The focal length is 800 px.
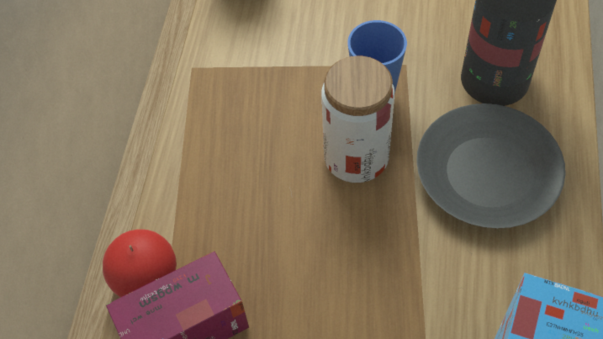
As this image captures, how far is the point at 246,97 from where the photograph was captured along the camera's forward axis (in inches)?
40.66

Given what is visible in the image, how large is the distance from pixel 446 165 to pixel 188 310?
0.358 meters

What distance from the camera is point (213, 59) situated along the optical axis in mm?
1069

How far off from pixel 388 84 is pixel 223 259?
0.888 ft

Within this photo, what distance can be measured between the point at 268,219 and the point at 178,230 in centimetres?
10.5

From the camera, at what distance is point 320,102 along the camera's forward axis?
1024 millimetres

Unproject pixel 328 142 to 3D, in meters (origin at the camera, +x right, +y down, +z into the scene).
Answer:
(0.031, -0.031, 0.913)

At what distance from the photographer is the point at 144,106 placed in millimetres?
2044

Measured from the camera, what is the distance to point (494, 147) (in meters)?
0.972

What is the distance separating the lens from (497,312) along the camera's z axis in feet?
2.837

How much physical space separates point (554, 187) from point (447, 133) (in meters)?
0.141

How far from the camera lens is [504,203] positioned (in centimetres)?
93.0

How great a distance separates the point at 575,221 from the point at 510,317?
0.899 ft

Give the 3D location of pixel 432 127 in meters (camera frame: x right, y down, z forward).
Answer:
(0.158, -0.051, 0.969)

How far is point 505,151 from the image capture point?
96.8 cm

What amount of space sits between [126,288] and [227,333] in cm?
11.5

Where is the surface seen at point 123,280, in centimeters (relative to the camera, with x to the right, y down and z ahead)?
(-18.5, 11.5, 83.8)

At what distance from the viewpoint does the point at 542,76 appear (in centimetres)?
103.1
